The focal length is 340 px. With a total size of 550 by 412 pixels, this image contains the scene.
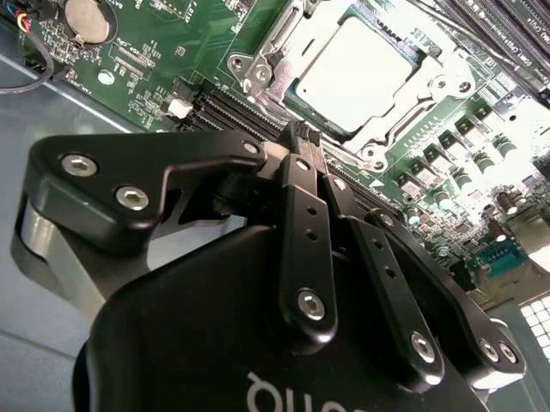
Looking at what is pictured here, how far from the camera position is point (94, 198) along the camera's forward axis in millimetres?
69

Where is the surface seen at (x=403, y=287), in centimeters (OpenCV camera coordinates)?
(3.4, 2.2, 8.9)

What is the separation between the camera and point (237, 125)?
7.30 inches

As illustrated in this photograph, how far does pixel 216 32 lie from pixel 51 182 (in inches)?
4.74

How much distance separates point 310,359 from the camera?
0.066m

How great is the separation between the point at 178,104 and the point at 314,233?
0.109 m

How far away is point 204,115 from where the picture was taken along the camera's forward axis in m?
0.181

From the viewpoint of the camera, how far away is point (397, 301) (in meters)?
0.082

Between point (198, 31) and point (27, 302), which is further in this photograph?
point (198, 31)

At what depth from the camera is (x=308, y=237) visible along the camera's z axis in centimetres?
8.7

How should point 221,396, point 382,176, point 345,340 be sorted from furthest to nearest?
point 382,176
point 345,340
point 221,396

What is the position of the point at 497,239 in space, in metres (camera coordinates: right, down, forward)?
(0.136, 0.021, 0.205)

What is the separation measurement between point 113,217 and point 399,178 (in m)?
0.169

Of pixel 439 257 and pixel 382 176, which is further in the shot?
pixel 439 257

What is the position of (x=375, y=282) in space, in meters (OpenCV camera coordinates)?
(0.026, 0.020, 0.086)

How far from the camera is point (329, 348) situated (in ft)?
0.232

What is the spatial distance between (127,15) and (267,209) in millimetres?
121

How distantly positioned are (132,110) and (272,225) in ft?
0.434

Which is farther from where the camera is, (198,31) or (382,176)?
(382,176)

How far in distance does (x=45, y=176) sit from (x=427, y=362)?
8.7 cm

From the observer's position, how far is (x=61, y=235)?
7.1 cm

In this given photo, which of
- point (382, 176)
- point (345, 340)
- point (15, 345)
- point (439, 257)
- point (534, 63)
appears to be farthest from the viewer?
point (439, 257)

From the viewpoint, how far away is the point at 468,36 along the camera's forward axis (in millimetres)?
148
